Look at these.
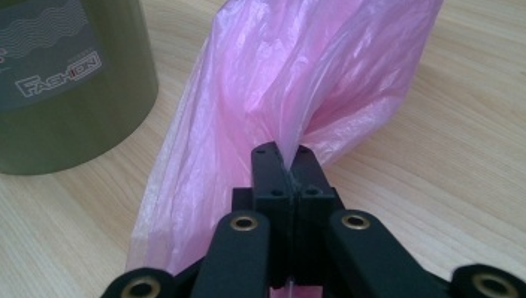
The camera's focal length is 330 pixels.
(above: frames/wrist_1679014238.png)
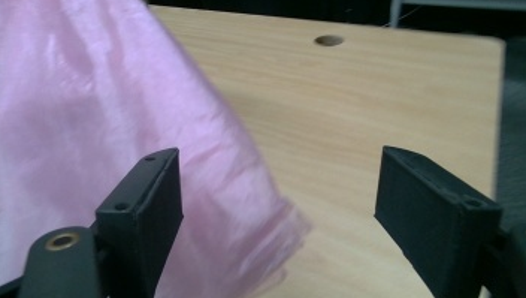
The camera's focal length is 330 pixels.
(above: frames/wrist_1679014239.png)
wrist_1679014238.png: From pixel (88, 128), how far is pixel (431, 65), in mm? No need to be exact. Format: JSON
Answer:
{"estimate_mm": 292}
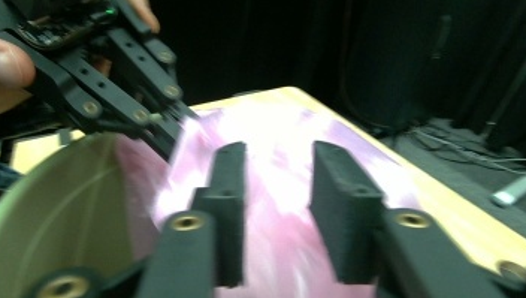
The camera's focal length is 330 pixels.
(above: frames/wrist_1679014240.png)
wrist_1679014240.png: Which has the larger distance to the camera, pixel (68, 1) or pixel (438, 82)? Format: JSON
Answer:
{"estimate": "pixel (438, 82)"}
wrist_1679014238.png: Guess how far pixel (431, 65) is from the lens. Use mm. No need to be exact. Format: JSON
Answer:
{"estimate_mm": 299}
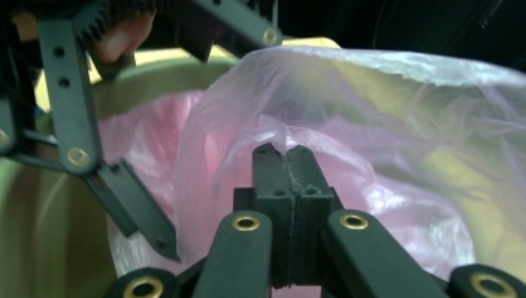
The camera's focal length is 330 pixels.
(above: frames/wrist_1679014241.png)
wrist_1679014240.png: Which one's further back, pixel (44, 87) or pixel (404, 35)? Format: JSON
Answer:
{"estimate": "pixel (404, 35)"}
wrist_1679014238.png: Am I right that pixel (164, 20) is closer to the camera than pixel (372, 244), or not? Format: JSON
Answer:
{"estimate": false}
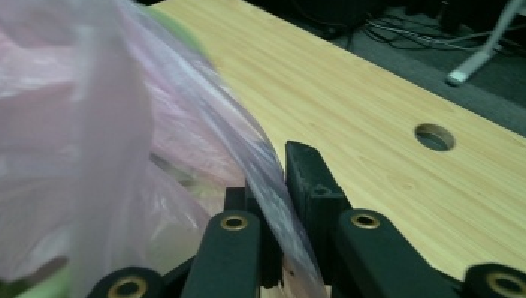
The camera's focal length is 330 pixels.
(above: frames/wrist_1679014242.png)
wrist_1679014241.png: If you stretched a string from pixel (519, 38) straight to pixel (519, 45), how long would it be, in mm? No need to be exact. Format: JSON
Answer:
{"estimate_mm": 81}
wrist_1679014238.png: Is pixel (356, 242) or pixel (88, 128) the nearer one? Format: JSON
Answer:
{"estimate": "pixel (356, 242)"}
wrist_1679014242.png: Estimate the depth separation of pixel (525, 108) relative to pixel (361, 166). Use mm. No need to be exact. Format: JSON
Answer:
{"estimate_mm": 1105}
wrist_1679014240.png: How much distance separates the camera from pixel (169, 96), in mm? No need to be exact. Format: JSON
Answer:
{"estimate_mm": 176}
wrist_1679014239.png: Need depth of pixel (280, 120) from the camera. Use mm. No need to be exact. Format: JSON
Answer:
{"estimate_mm": 386}
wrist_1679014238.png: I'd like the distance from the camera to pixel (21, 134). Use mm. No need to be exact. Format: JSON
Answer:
{"estimate_mm": 196}
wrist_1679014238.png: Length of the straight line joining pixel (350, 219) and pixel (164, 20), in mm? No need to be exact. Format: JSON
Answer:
{"estimate_mm": 353}
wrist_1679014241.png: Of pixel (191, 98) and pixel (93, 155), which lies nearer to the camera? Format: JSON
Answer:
{"estimate": "pixel (93, 155)"}
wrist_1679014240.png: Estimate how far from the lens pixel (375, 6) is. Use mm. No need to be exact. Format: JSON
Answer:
{"estimate_mm": 1465}
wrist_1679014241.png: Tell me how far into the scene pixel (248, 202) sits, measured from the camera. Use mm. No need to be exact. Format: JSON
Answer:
{"estimate_mm": 87}
